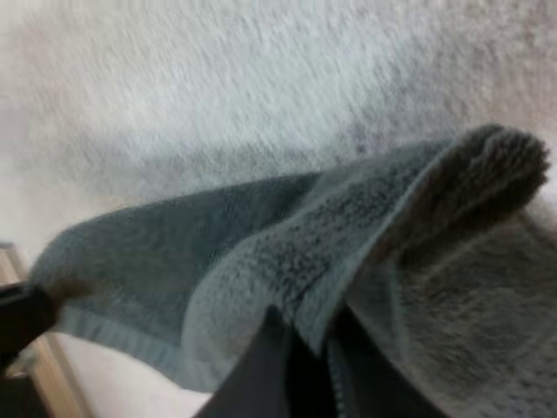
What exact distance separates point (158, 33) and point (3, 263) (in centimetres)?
35.6

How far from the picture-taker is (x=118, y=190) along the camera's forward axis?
37.9 centimetres

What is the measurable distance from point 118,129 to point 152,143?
33 millimetres

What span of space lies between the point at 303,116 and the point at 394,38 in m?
0.06

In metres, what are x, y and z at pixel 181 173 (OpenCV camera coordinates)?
(-0.064, -0.027, 0.329)

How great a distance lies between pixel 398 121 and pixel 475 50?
1.65 inches

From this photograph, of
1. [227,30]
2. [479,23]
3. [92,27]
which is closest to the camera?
[479,23]

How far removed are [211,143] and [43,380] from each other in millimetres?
400

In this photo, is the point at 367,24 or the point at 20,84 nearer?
the point at 367,24

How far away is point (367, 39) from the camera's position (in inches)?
8.75

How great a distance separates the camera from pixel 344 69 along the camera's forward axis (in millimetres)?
234

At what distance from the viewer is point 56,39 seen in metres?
0.36

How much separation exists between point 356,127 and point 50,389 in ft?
1.59

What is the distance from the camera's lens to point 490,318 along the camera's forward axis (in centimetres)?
21.4

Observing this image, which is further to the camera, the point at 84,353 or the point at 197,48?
the point at 84,353

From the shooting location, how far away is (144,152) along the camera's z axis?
345 mm

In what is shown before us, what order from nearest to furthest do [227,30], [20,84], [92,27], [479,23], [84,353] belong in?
[479,23], [227,30], [92,27], [20,84], [84,353]

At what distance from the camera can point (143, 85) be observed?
32.1 centimetres

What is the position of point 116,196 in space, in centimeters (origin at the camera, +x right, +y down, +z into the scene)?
(-12.1, -1.5, 38.3)

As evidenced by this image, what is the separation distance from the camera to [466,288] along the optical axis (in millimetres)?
211

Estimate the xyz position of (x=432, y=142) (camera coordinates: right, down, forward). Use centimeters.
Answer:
(6.0, -3.0, 21.5)

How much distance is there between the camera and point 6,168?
0.47m

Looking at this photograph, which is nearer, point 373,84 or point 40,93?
point 373,84
